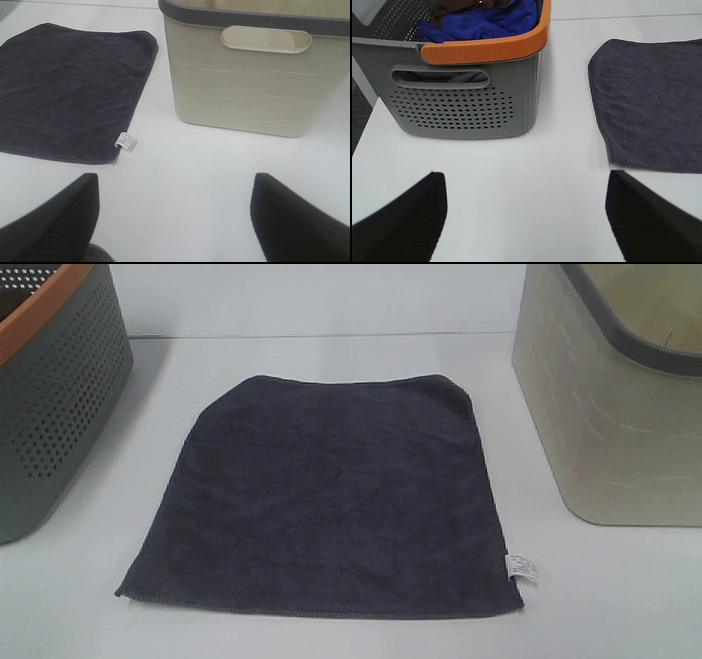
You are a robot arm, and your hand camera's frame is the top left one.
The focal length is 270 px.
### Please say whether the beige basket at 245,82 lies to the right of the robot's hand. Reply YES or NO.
YES

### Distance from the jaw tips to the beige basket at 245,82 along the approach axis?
Roughly 230 millimeters ahead of the tips.

